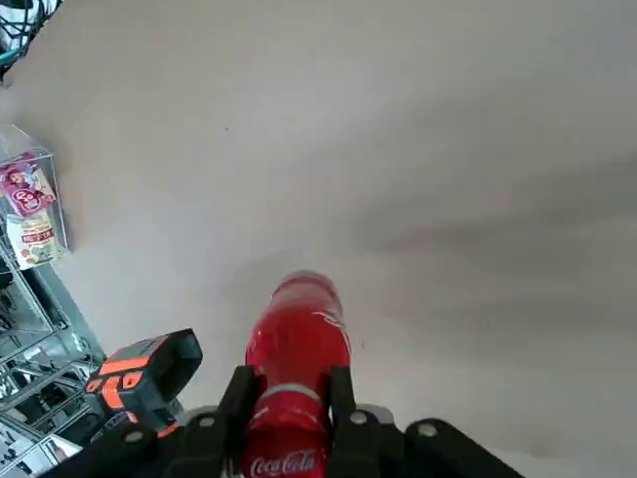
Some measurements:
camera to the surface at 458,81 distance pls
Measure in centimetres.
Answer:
40.5 cm
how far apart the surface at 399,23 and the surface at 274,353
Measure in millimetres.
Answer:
381 mm
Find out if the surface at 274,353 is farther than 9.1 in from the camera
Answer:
no
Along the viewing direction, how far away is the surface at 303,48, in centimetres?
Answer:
47.6 cm
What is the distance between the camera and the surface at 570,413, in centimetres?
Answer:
48.2 cm
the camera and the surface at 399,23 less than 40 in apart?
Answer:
yes
